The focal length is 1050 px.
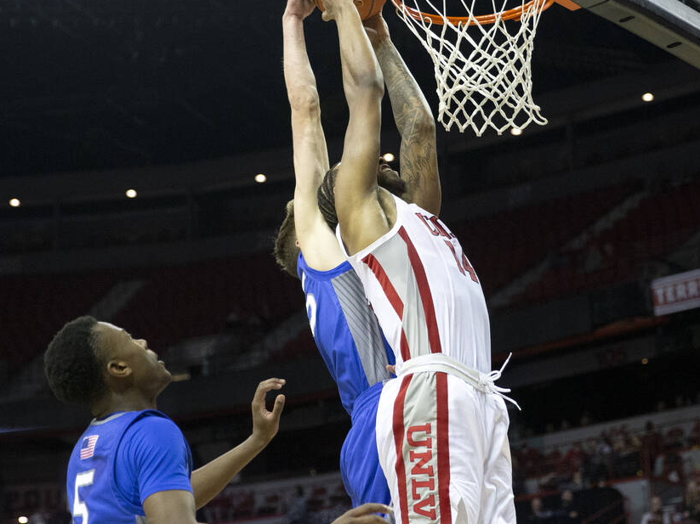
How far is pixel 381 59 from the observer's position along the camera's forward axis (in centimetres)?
397

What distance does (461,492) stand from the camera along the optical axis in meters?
2.82

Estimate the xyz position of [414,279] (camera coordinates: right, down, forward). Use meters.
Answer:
(0.19, 0.05, 3.04)

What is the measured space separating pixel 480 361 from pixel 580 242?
15.5 metres

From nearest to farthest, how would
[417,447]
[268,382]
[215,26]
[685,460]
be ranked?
[417,447]
[268,382]
[685,460]
[215,26]

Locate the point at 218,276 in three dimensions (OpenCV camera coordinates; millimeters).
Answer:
(-2681, 295, 21537)

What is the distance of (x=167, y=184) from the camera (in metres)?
22.6

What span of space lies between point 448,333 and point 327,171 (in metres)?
0.76

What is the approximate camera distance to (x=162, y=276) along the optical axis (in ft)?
71.8

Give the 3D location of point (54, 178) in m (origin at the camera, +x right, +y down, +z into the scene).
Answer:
(-6.30, -1.78, 22.80)

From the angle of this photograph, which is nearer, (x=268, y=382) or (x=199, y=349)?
(x=268, y=382)

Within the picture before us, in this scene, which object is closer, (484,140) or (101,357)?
(101,357)

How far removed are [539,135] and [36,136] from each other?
10032mm

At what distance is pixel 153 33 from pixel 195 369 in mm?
6131

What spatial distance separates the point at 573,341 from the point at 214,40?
7814mm

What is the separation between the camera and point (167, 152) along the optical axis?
2242cm

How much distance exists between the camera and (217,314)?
812 inches

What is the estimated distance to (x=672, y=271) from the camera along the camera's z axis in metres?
15.3

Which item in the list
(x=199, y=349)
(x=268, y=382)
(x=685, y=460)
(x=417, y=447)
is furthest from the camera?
(x=199, y=349)

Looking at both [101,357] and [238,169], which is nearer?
[101,357]

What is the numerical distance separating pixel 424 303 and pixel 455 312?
10cm

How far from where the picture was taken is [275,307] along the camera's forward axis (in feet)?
67.1

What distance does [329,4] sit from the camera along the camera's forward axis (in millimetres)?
3493
